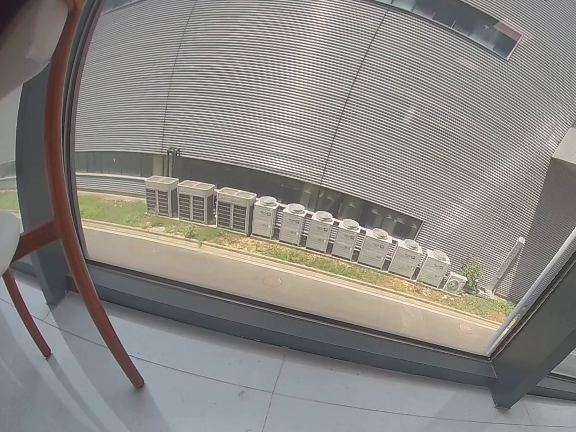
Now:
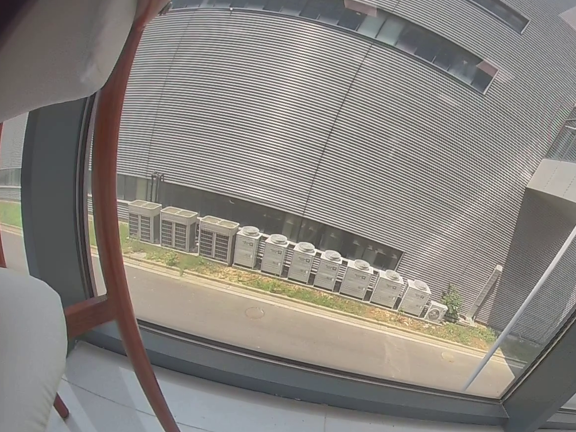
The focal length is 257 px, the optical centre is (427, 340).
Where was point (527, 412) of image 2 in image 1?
[515, 373]
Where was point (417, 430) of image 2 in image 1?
[385, 381]
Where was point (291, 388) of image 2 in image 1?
[250, 327]
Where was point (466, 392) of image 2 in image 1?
[449, 346]
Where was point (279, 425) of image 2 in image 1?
[234, 364]
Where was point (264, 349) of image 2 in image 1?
[229, 290]
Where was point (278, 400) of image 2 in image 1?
[239, 340]
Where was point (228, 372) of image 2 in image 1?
[191, 311]
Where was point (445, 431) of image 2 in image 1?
[419, 385]
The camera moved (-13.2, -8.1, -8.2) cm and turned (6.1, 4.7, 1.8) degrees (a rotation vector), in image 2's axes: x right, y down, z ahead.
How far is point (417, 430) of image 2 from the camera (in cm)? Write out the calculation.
Same point in image 1: (385, 381)
Lens distortion: small
With the camera's turn undone = (385, 381) rotated by (-6.1, -4.7, -1.8) degrees = (364, 412)
Shift in x = 364 - 417 = -53 px
Pixels from centre = 364 - 427 = -63 px
Depth = (focal length * move right - pixels from centre * move ahead) / shift = (257 * (-13.2) - (-63) * (-8.2)) / (-53) = (-3392.4 - 516.6) / (-53) = -3909 / (-53) = 73.8 cm
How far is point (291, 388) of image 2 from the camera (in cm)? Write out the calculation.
Same point in image 1: (250, 327)
Lens distortion: too large to triangulate
Depth ~ 59.2 cm
